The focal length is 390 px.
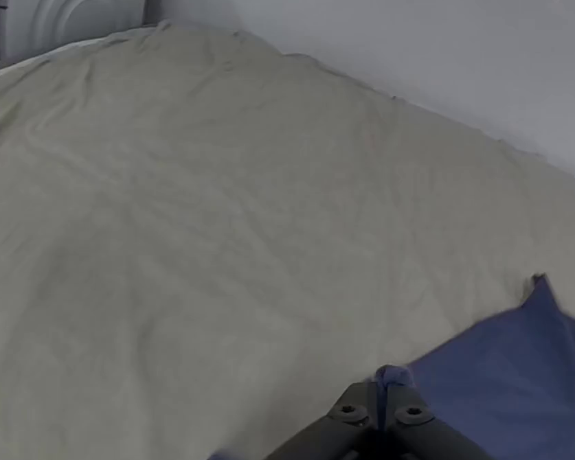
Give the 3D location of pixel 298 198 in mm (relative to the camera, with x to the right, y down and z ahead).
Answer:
(14, -41, 505)

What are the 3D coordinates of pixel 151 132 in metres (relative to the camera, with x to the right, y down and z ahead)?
(-0.208, -0.141, 0.562)

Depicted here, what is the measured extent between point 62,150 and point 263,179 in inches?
11.23

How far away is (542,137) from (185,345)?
3.673ft

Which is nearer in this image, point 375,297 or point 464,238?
point 375,297

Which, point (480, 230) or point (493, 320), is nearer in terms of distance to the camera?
point (493, 320)

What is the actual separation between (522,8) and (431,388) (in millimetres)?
1037

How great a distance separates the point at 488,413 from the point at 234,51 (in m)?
0.976

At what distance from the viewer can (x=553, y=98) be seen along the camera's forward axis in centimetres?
89.6

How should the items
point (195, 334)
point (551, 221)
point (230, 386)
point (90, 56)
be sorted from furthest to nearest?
point (90, 56)
point (551, 221)
point (195, 334)
point (230, 386)

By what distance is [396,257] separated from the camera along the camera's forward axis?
447 mm

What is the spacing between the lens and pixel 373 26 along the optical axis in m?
1.032

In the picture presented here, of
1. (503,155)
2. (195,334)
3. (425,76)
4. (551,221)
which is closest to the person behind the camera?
(195,334)

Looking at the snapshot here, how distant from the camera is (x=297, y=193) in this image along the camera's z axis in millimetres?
514

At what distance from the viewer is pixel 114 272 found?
0.360 metres

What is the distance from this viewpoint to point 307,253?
42.9 centimetres

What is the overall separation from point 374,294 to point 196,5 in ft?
4.197

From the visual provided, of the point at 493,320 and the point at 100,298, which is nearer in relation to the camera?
the point at 100,298

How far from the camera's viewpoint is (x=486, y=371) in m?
0.321

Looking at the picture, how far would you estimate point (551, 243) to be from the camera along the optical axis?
549 mm

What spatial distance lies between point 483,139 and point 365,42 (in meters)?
0.466

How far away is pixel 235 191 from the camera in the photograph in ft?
1.608

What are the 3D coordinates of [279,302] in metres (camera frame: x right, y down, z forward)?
(-0.009, 0.069, 0.371)
